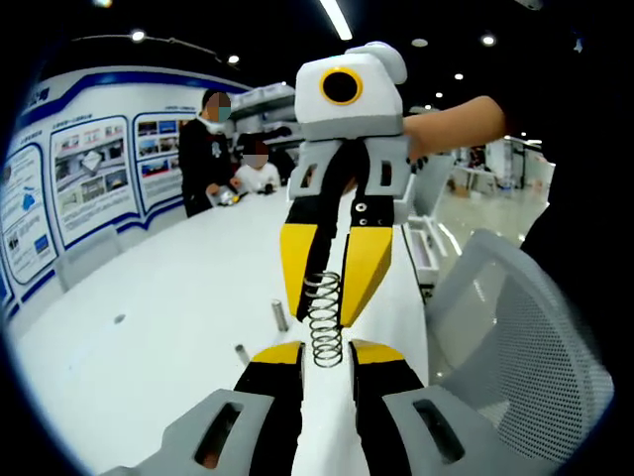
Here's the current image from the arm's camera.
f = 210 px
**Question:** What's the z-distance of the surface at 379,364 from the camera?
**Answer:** 7.7 centimeters

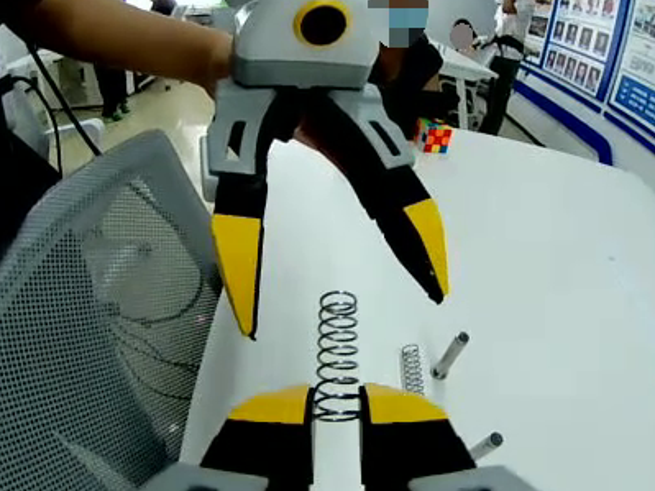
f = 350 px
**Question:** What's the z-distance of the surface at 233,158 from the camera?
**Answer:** 15.0 centimeters

